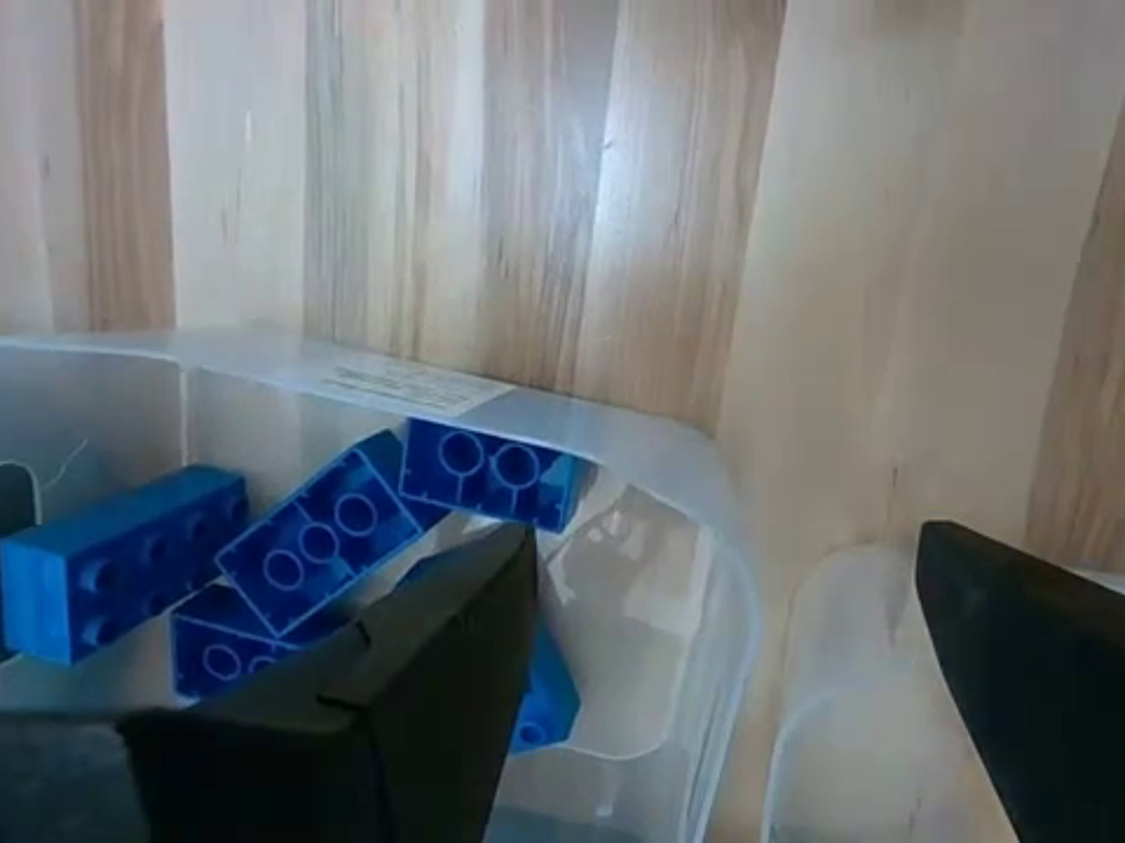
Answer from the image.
Prompt: For someone facing the camera, would it be right to tell them the blue brick seen at (345, 523) is on their right compared to the blue block seen at (99, 570)?
Response: no

Prompt: Which direction, right or left in the image, do you nudge the blue brick seen at (345, 523) to move it nearer the blue block seen at (99, 570)?
Response: left

